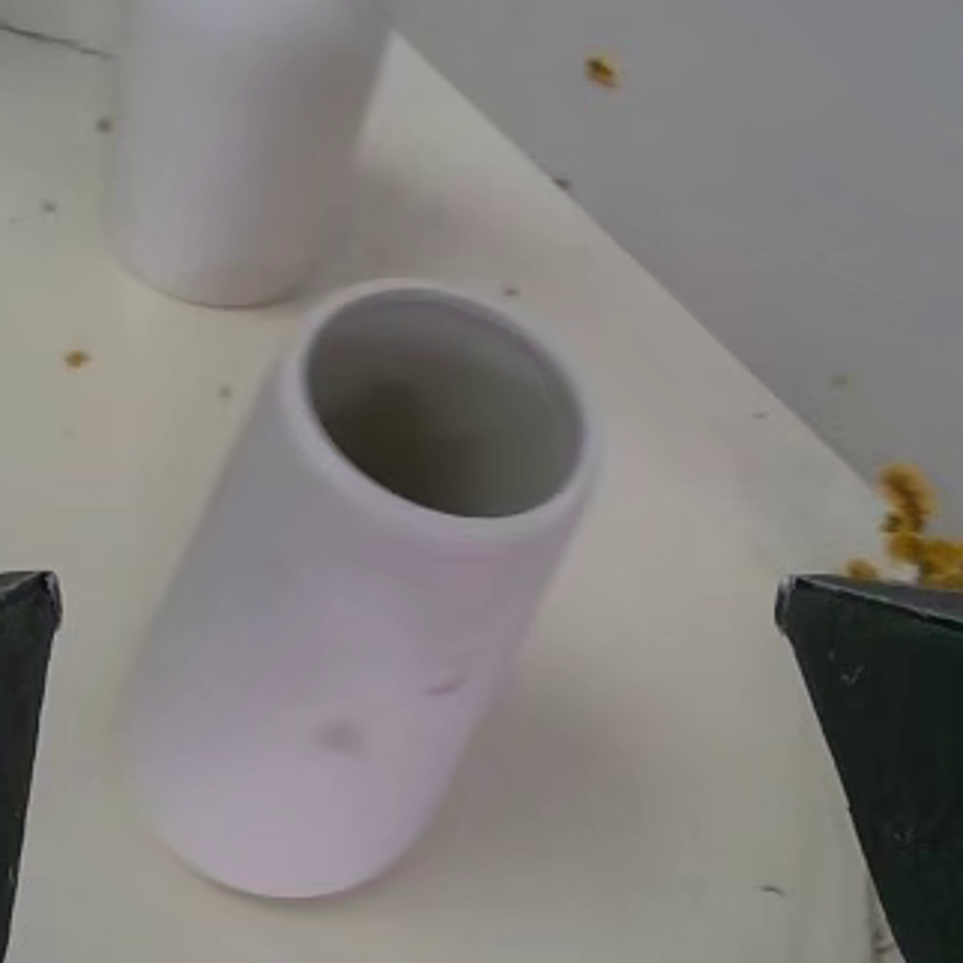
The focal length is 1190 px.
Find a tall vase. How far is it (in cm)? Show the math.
Position in the image: (255, 43)
Edges: (124, 35), (377, 59)
Size in the image = √((377 - 124)² + (59 - 35)²) = 254 px
True size ≈ 7.1 cm
Distance = focal length · true size / size in the image = 1190 · 7.1 / 254 = 33.3 cm
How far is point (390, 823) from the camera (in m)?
0.253
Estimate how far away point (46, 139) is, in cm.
41.2
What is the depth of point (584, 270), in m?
0.451
